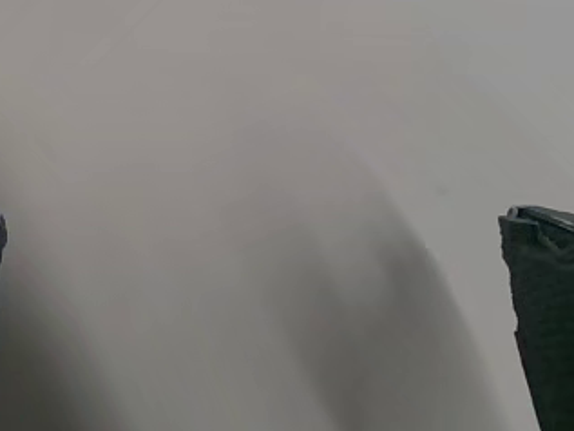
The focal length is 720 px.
- the depth at pixel (x=191, y=209)? No need to be exact. Don't use digits.
- one hundred fourteen millimetres
- Which of pixel (x=196, y=131) and pixel (x=180, y=335) is at the front, depth-wise?
- pixel (x=180, y=335)
- Judge whether pixel (x=431, y=183) lies more than 280 millimetres away from the camera. Yes or no?
- no
- I'd like to know the distance between pixel (x=196, y=131) and pixel (x=283, y=285). No need to be exact. Don't use digits.
- thirty-two millimetres
- Where along the depth axis is pixel (x=53, y=402), counting from the camera? No need to be exact. Don't use digits.
- ninety-two millimetres
- Quick check: how far is pixel (x=431, y=183) from pixel (x=191, y=209)? No need to be exact. Don't use digits.
- forty-five millimetres
- How far away from the viewer does pixel (x=283, y=285) sit? No need to be exact. Don't use digits.
- one hundred eleven millimetres
